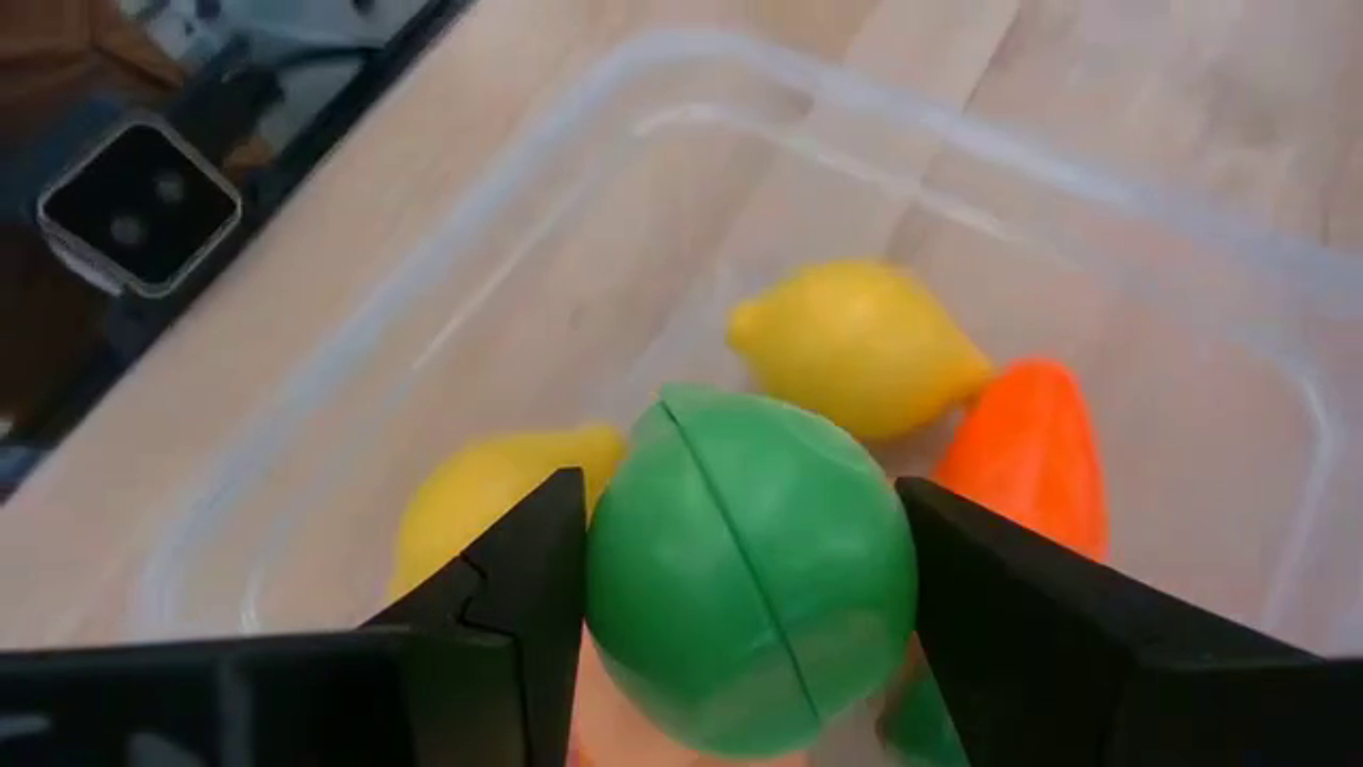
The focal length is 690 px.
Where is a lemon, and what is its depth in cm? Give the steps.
Location: (855, 348)
Edges: (798, 273), (915, 427)
Apparent span = √((915 - 798)² + (427 - 273)²) = 193 px
Actual span ≈ 4.7 cm
Depth = focal length × actual span / apparent span = 690 × 4.7 / 193 = 16.8 cm
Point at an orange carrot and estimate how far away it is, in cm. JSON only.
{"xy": [1019, 465], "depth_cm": 12.3}
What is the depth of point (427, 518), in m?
0.145
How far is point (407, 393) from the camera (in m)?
0.207
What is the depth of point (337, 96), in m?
0.266
